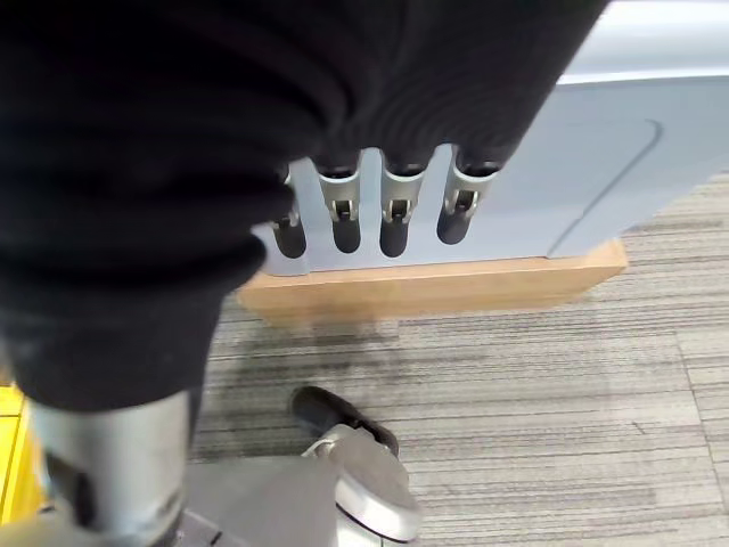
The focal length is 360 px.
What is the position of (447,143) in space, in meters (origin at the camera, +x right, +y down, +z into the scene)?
(0.027, -0.040, 0.097)

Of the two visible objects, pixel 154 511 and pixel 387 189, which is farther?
pixel 387 189

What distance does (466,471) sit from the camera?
550 millimetres

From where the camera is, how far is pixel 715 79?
0.574 feet

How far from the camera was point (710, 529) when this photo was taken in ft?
1.651

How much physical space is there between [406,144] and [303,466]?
24.1 cm

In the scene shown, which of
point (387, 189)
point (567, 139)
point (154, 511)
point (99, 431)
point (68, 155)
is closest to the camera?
point (68, 155)

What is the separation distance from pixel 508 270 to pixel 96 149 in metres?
0.470

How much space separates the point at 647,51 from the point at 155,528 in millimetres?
270

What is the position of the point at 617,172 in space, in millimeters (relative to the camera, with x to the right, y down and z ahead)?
(205, -91, 273)

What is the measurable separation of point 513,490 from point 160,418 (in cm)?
60.9

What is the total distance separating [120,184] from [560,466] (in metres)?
0.668

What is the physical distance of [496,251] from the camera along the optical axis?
0.424 m

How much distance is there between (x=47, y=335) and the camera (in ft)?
0.178

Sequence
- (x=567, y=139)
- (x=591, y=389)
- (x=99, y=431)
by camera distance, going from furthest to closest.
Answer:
(x=591, y=389), (x=567, y=139), (x=99, y=431)

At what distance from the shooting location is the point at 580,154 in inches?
9.69

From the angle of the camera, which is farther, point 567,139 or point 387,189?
point 567,139

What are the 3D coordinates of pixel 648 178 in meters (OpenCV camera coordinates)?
(0.238, -0.091, 0.284)

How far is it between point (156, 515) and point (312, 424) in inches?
18.78

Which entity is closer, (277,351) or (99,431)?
(99,431)

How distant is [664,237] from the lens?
2.086 feet

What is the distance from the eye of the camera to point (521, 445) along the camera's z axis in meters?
0.556

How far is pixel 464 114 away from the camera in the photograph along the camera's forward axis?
8.4cm
